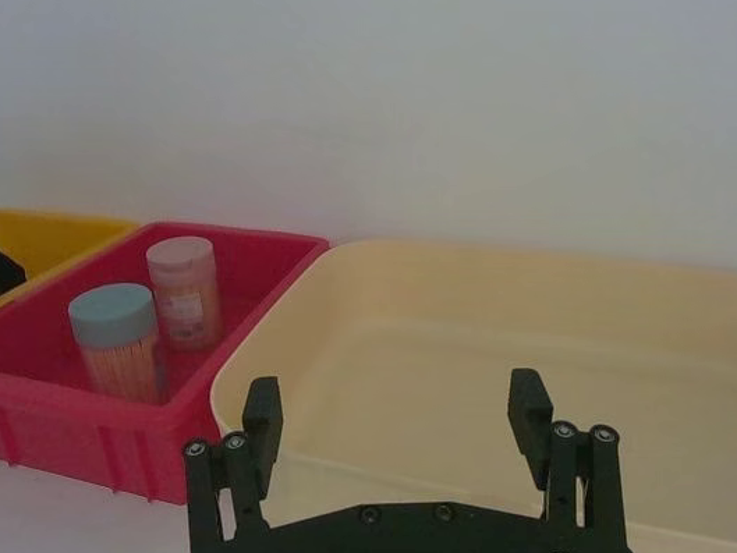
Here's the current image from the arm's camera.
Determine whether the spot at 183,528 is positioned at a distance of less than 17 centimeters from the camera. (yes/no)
No.
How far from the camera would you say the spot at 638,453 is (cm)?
That's 32 centimeters.
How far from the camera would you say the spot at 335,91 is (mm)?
The depth is 430 millimeters.
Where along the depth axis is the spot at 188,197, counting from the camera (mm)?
Depth: 506 millimeters.
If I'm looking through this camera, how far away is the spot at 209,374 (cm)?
Depth: 30 centimeters.
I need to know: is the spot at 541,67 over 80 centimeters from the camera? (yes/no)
No.
